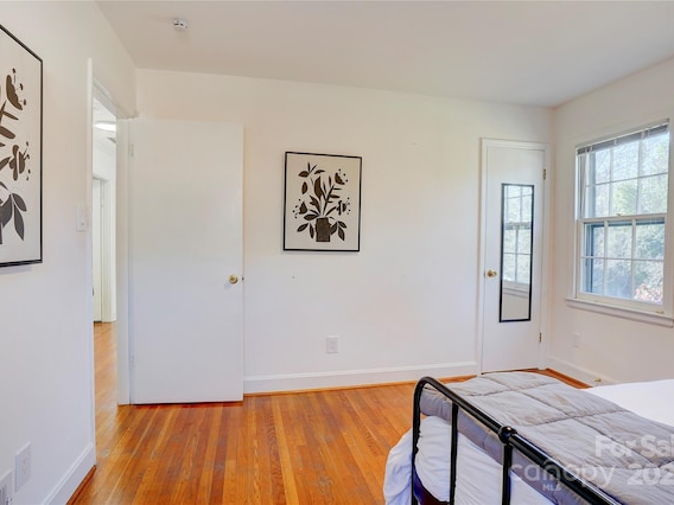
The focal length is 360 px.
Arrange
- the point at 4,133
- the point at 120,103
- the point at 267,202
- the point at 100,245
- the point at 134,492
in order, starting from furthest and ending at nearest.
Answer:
the point at 100,245 > the point at 267,202 > the point at 120,103 > the point at 134,492 > the point at 4,133

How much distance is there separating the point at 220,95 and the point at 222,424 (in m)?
2.34

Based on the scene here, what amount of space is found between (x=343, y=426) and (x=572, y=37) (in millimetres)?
2780

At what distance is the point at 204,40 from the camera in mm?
2233

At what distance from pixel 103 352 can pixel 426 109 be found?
3.92m

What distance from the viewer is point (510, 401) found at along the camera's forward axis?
114 centimetres

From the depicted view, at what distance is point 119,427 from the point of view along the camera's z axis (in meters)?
2.25

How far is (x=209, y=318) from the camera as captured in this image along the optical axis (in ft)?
8.48

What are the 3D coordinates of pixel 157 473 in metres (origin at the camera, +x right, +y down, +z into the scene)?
(-0.90, 1.11, 1.80)

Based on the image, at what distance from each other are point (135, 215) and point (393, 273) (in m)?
2.00

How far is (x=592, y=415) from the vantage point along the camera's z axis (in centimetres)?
108

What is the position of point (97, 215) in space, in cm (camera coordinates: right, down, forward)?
(-317, -50, 476)

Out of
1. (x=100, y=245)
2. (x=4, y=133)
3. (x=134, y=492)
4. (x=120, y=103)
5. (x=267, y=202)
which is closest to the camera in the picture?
(x=4, y=133)

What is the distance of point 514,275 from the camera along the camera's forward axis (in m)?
3.26

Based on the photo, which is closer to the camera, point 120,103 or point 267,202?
point 120,103

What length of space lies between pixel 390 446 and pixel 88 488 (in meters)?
1.54

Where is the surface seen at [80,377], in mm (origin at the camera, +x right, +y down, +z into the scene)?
(-1250, 609, 1748)

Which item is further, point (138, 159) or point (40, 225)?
point (138, 159)

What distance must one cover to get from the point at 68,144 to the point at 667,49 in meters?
3.49

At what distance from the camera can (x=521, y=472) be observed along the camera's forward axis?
0.84m

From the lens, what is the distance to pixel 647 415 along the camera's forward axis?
46.9 inches

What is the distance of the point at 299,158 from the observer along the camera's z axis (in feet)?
9.17
